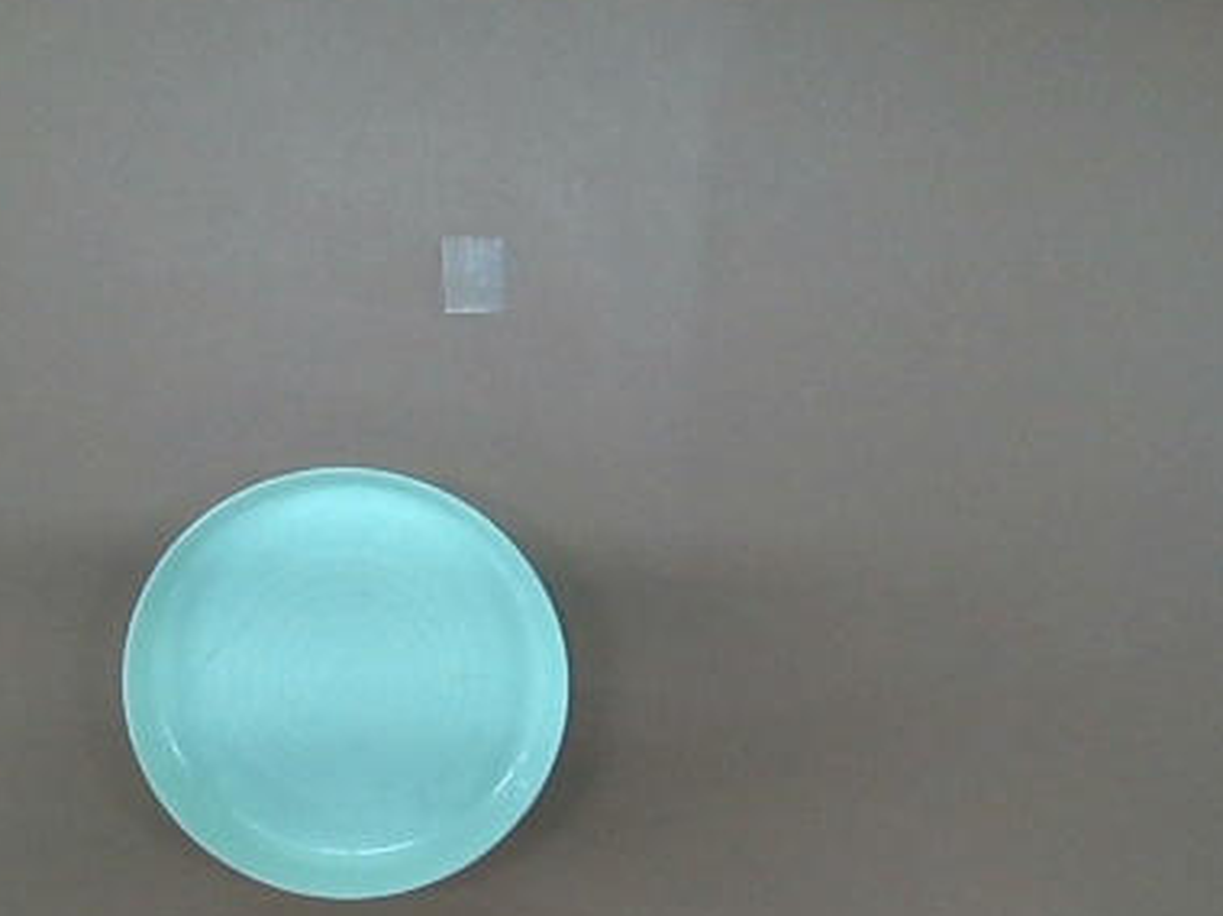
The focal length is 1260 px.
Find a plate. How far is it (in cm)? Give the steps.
Location: (343, 649)
Edge pixels: (124, 683), (566, 683)
Size in pixels = 566 − 124 = 442 px
Actual size ≈ 18.3 cm
Distance from the camera = focal length × actual size / size in pixels = 1260 × 18.3 / 442 = 52.2 cm
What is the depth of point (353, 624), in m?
0.527
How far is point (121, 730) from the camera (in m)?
0.537
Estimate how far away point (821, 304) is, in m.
0.506
